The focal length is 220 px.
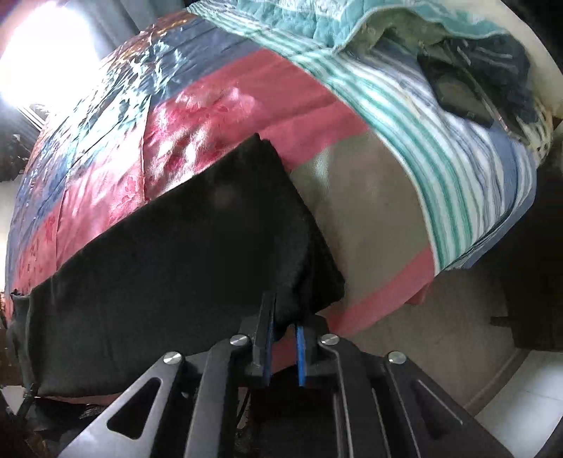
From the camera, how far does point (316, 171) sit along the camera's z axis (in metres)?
0.16

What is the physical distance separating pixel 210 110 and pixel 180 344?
23.7cm

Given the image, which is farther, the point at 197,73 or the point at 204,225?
the point at 197,73

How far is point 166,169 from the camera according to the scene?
7.46 inches

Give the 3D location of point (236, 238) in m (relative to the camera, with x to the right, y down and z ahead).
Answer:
(-0.030, -0.003, 0.139)

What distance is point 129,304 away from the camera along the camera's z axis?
0.458 feet

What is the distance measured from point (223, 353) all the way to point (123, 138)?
1.136ft

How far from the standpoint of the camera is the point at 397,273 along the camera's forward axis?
0.14m

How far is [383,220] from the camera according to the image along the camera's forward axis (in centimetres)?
14.4

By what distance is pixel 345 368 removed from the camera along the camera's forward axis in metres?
0.06

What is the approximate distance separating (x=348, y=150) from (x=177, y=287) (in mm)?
164

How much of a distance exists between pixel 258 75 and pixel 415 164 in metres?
0.22

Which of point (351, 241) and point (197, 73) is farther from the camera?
point (197, 73)

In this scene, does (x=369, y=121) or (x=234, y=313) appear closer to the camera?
(x=234, y=313)

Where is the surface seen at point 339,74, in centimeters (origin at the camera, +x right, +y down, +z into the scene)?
(6.6, -20.0, 19.6)

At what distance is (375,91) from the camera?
177 mm

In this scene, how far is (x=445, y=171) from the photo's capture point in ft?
0.47

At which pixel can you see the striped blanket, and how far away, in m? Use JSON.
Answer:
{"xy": [440, 141], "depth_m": 0.147}
